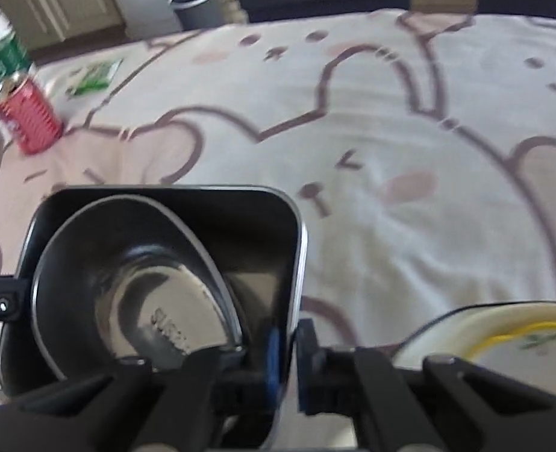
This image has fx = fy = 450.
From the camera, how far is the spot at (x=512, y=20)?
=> I'd say 0.463 metres.
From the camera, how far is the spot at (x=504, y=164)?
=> I'd say 0.345 metres.
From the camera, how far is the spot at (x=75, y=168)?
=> I'd say 0.465 metres.
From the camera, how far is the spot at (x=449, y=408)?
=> I'd say 0.071 metres.
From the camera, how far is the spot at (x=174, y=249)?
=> I'd say 0.181 metres.
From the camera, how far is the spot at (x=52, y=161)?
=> I'd say 0.484 metres.
